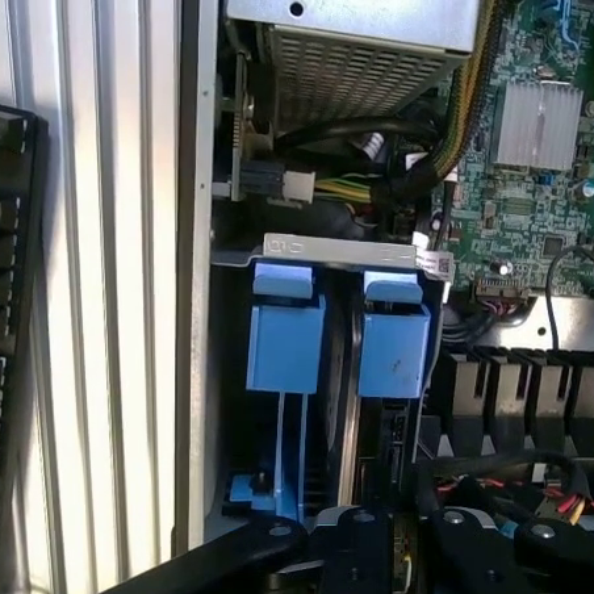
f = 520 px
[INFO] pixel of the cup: cup not found
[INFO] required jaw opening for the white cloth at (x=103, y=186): not in view
